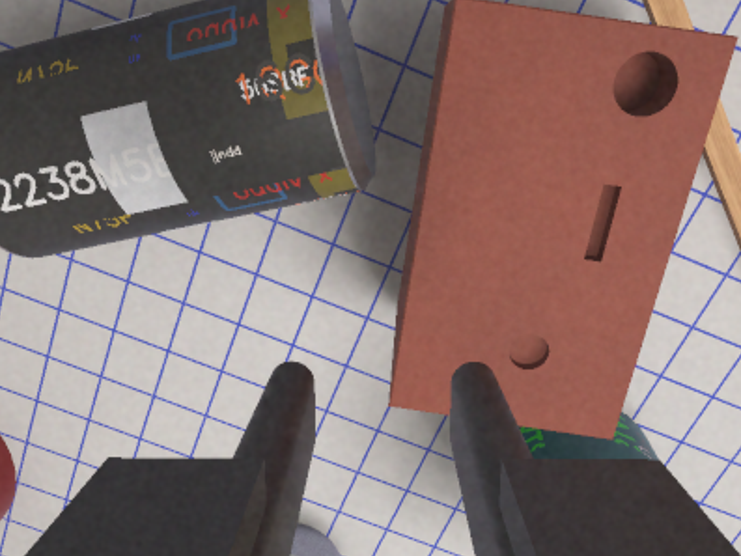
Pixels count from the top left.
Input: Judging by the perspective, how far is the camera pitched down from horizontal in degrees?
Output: 69°.
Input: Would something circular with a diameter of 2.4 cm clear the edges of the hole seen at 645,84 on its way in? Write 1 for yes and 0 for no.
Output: 0
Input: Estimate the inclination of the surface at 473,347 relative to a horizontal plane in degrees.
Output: 0°.
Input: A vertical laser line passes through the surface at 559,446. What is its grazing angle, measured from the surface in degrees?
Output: 0°.
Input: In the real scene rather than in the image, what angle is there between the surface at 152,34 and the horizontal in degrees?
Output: 52°.
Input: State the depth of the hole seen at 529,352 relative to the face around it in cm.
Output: 0.3 cm.
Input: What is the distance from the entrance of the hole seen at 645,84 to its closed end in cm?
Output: 1.3 cm.
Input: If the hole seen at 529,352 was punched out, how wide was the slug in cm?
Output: 1.1 cm.
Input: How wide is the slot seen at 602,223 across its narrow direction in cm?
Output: 0.5 cm.
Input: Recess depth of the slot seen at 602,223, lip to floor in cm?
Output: 0.5 cm.
